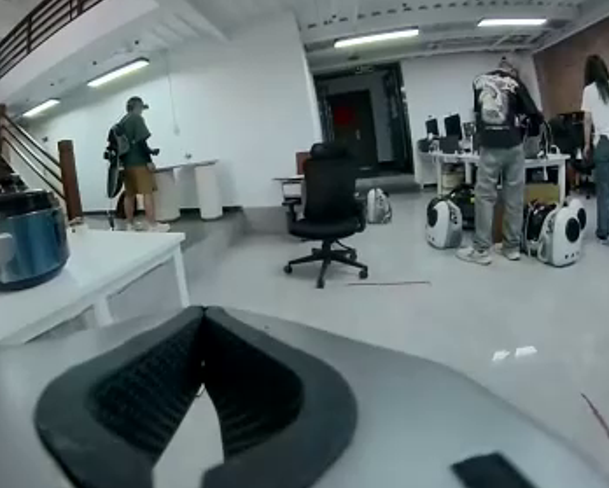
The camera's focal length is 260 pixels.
Need the closer of point 282,163 and point 336,299 to the camera. Answer: point 336,299
What distance is point 63,167 from the camera at? Answer: 7.2 ft
How far does point 163,13 lie from the point of view of this shot? Answer: 5.5 ft
Estimate depth: point 81,137. Answer: 10.7 ft
